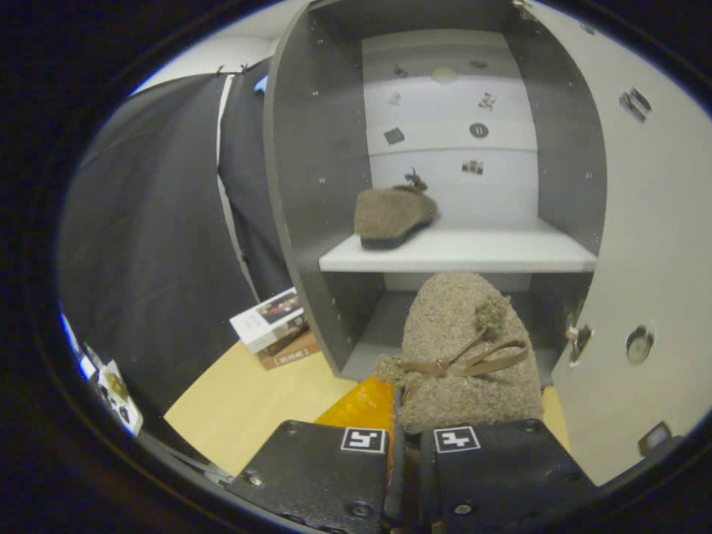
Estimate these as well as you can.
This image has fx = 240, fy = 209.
the white shelf near (459, 256) distance from lens - 0.255 m
the surface at (377, 256) distance from lens - 0.301 m
the shoe cabinet near (311, 185) distance from lens - 0.292 m
the light wooden floor near (251, 400) distance from lens - 0.463 m
the surface at (339, 306) distance from lens - 0.394 m
the surface at (233, 253) distance from lens - 0.960 m
the surface at (314, 158) z-depth - 0.288 m
distance from camera to the surface at (423, 422) - 0.075 m
